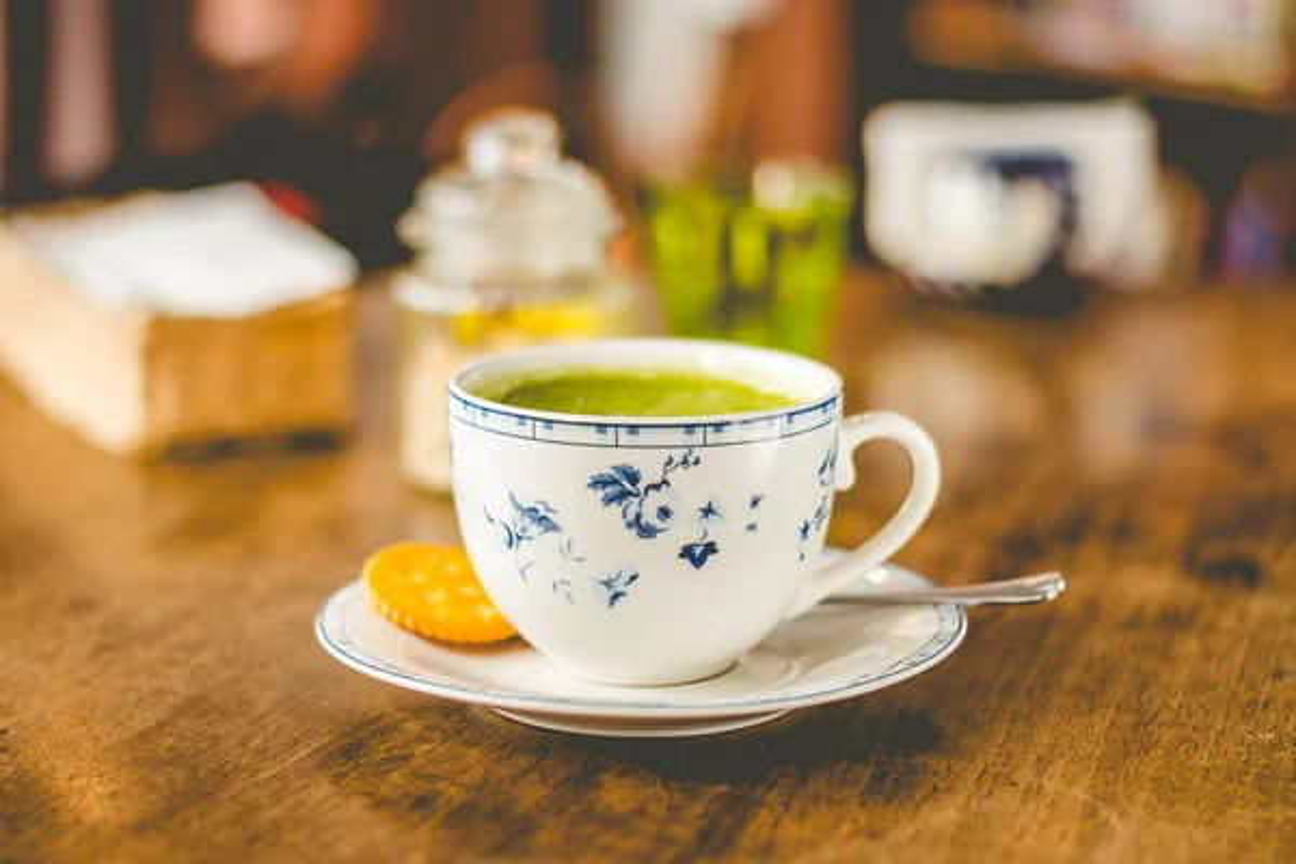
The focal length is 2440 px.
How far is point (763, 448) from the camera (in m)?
0.545
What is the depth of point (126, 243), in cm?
85.8
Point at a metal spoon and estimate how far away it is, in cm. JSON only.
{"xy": [966, 592], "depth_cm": 59.3}
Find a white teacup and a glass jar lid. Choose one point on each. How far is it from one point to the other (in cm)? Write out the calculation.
White teacup: at (666, 508), depth ≈ 54.2 cm
Glass jar lid: at (510, 189), depth ≈ 75.3 cm
Gap across the image ≈ 10.3 cm
Depth gap = 75.3 − 54.2 = 21.1 cm
Distance = √(gap across the image² + depth gap²) = √(10.3² + 21.1²) = 23.5 cm
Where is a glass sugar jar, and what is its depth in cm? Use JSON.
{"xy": [500, 271], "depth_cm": 75.7}
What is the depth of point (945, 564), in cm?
68.8
